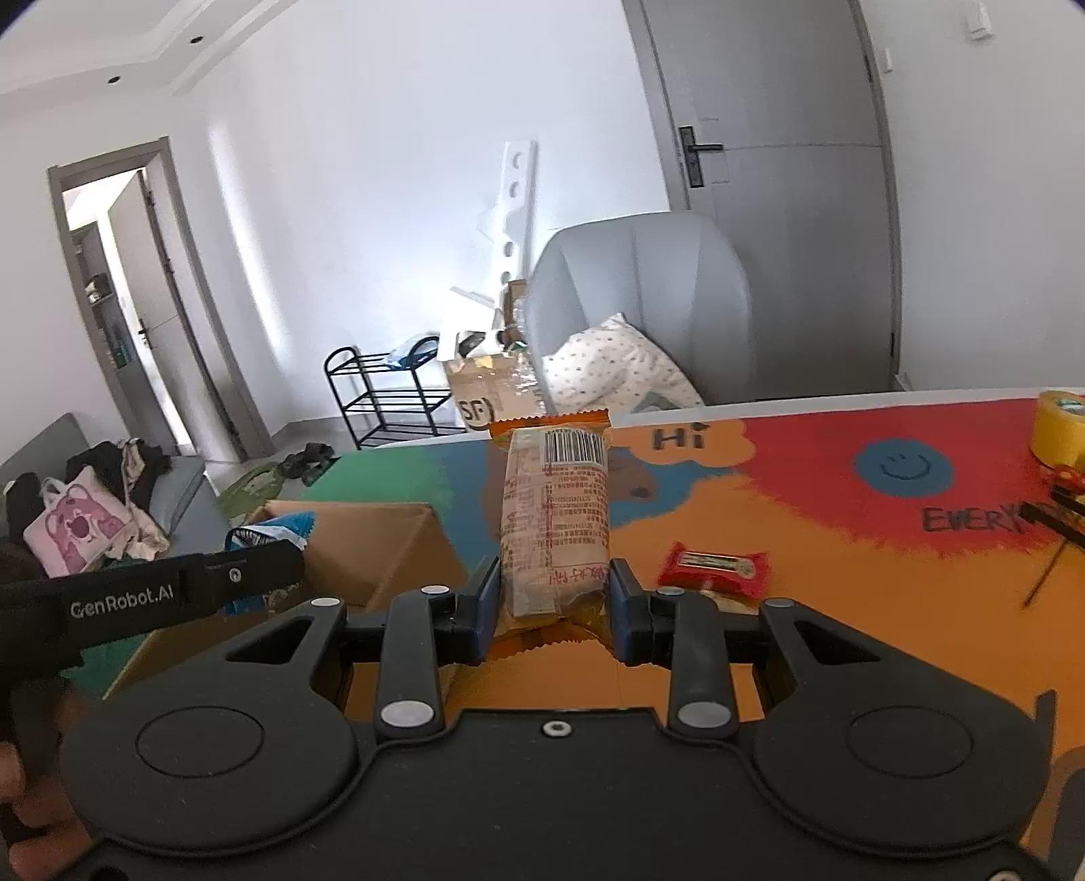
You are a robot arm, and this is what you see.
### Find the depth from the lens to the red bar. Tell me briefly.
Depth: 312mm.

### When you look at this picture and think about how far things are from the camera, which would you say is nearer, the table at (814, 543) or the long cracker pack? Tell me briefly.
The long cracker pack is nearer.

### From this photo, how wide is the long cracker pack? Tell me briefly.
roughly 30mm

